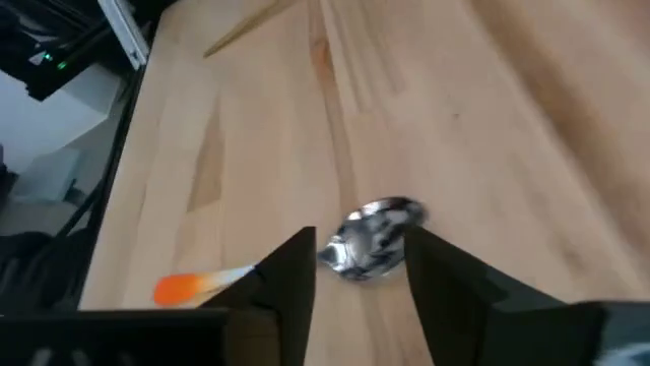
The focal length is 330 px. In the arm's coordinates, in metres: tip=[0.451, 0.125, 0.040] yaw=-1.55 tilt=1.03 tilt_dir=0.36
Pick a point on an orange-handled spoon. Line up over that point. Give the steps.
Orange-handled spoon: pixel (371, 244)
Going straight down, the gripper lands at: (405, 276)
Offset right in the image ≈ -0.012 m
Offset up in the image ≈ 0.015 m
Image right, in the arm's axes = (cos(yaw), sin(yaw)) = (cos(-1.55), sin(-1.55)) = (0.021, -1.000)
Image up, in the arm's axes = (-sin(yaw), cos(yaw)) = (1.000, 0.021)
Move = offset right × image right + offset up × image up = -0.012 × (0.021, -1.000) + 0.015 × (1.000, 0.021) = (0.015, 0.012) m
Target = tip + move = (0.451, 0.125) + (0.015, 0.012) = (0.466, 0.137) m
Distance to move = √(0.015² + 0.012²) = 0.019 m
Lined up before the move (within 0.02 m)? 0.019 < 0.02, so yes
